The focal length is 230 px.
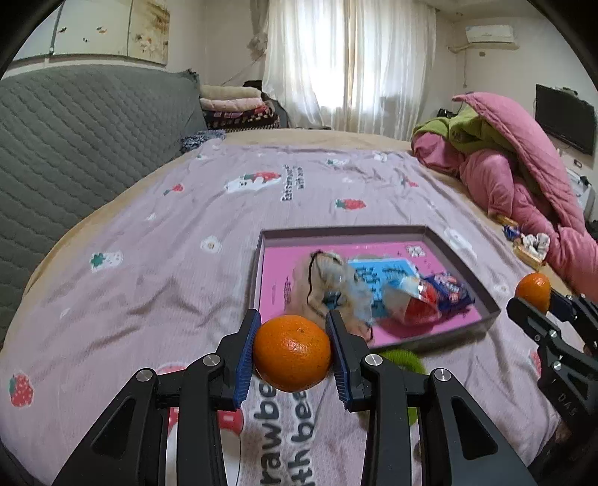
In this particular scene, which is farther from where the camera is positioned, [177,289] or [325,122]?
[325,122]

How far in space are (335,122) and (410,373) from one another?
2.889 m

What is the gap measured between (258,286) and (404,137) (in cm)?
314.4

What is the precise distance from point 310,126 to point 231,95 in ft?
3.908

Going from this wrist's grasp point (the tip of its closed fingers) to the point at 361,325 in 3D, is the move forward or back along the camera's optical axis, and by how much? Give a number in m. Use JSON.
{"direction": "forward", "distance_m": 0.091}

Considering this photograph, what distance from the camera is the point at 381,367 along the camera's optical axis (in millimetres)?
69

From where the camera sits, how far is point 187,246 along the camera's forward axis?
0.354 m

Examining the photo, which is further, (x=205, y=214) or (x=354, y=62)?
(x=354, y=62)

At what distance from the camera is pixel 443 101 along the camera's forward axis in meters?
2.145

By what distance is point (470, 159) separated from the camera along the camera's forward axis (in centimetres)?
61.3

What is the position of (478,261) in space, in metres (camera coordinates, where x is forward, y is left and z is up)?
(0.337, -0.350, -0.011)

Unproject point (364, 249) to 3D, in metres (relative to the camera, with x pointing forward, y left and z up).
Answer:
(0.367, -0.113, 0.011)

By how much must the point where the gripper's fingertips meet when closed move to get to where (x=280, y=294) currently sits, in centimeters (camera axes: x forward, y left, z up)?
(15.6, 1.9, -1.4)

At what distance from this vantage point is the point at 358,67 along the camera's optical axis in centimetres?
195.7

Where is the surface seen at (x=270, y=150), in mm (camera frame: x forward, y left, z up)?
(873, 104, 432)

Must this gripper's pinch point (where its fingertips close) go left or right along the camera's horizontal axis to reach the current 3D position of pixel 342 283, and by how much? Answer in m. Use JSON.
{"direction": "right", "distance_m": 0.048}

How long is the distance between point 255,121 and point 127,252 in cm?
170.3

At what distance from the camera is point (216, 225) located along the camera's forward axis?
0.411 m

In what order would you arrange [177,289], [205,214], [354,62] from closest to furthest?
[177,289], [205,214], [354,62]

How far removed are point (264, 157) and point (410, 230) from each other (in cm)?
61.1

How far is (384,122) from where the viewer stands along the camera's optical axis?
2.415m

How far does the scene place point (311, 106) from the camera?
226.2 centimetres

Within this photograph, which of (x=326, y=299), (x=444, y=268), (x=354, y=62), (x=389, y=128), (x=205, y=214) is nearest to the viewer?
(x=326, y=299)

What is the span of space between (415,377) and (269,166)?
2.393 ft

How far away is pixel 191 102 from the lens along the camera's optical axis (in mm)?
1209

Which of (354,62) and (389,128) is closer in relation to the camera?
(354,62)

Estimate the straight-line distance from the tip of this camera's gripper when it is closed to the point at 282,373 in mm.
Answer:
48
